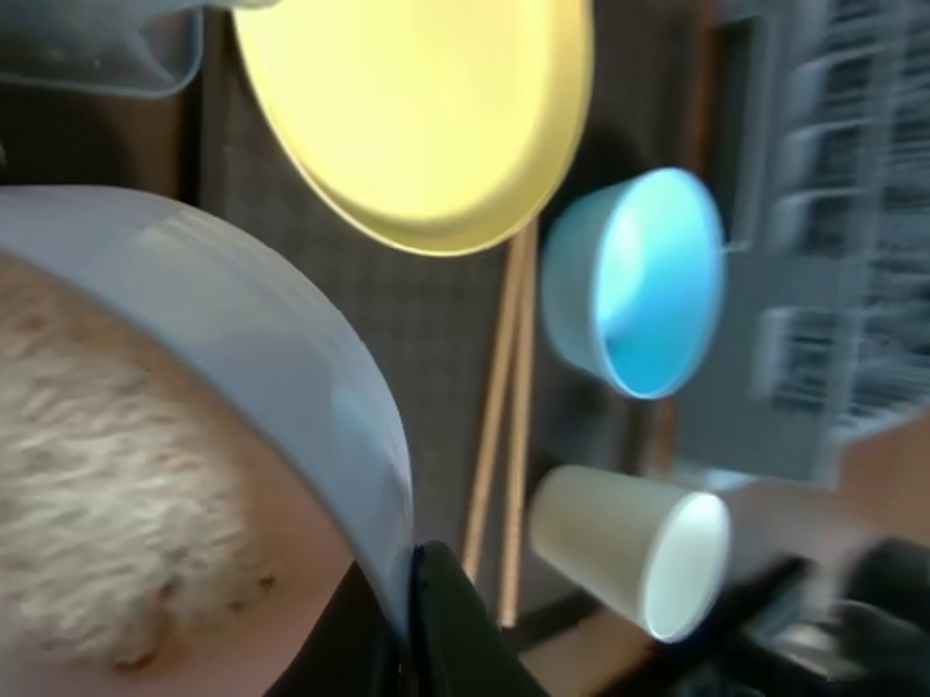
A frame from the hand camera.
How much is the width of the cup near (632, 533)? 2.6 inches.
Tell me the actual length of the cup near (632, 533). 4.1 inches.
